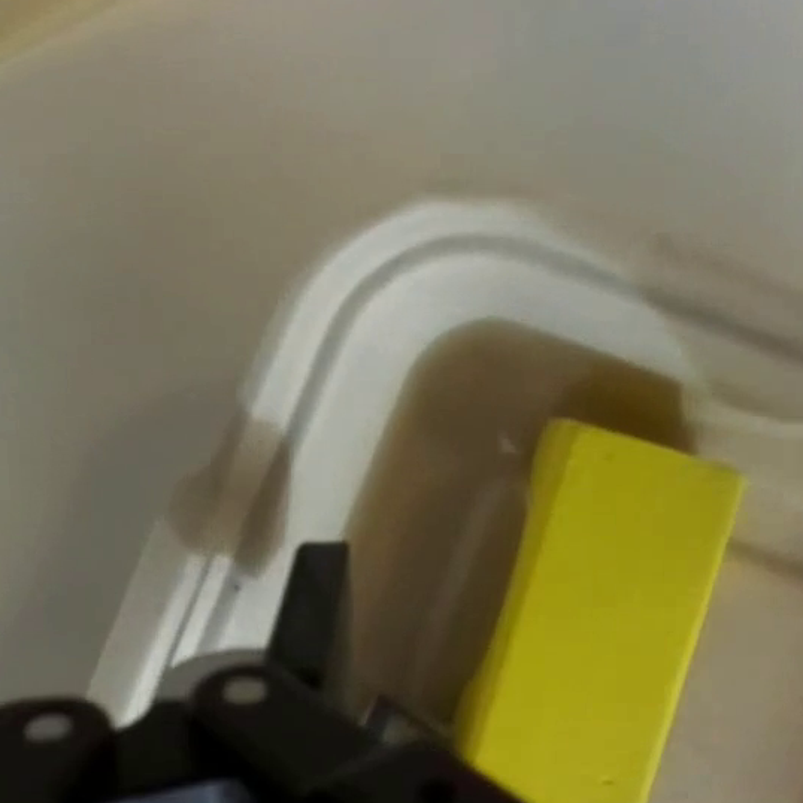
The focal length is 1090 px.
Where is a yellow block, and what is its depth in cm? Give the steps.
Location: (575, 690)
Opposite edges: (506, 600), (692, 656)
Apparent span = sqrt((692 - 506)**2 + (656 - 600)**2) = 194 px
Real span ~ 2.9 cm
Distance = focal length * real span / apparent span = 1090 * 2.9 / 194 = 16.3 cm
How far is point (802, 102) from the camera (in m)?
0.194
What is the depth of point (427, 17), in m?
0.192
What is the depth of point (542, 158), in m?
0.195
